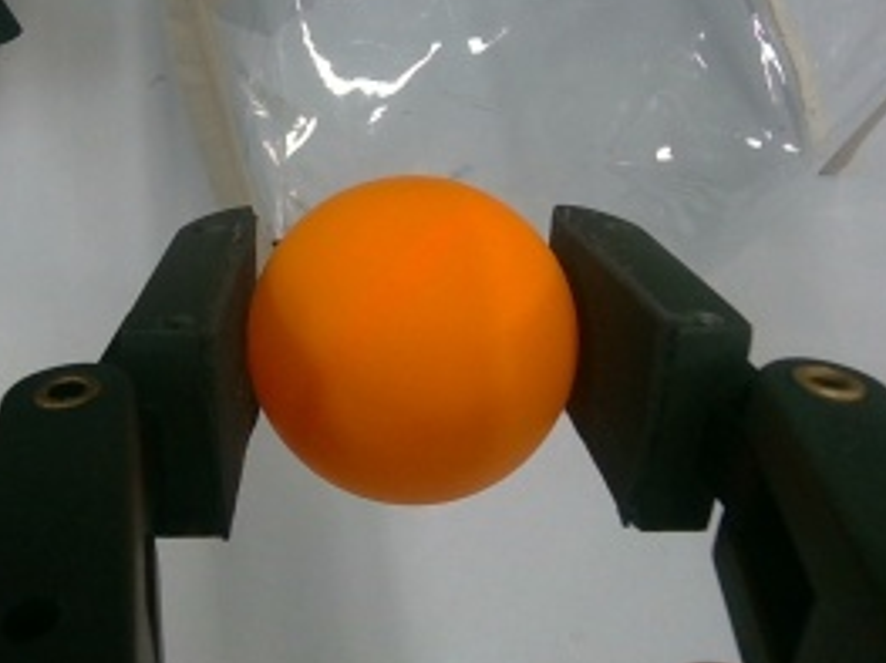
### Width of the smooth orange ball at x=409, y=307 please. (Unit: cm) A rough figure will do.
4 centimetres

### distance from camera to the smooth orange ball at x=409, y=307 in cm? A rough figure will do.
9 centimetres

